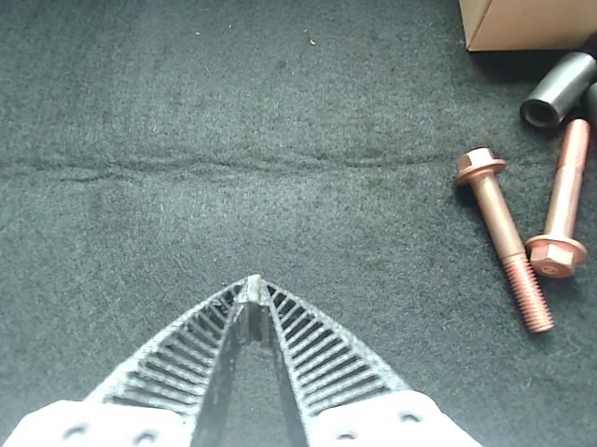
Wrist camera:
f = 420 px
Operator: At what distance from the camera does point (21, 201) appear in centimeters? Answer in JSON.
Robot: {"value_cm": 18.6}
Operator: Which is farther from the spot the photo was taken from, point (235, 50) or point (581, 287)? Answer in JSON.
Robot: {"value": "point (235, 50)"}
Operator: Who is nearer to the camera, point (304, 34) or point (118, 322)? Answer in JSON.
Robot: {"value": "point (118, 322)"}
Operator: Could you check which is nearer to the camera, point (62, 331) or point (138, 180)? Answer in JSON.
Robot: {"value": "point (62, 331)"}
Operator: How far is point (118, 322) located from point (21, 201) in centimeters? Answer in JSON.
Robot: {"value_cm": 7.3}
